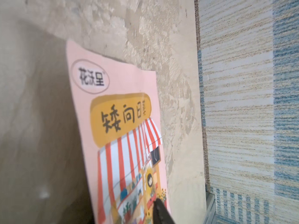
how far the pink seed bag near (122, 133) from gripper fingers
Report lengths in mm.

48 mm

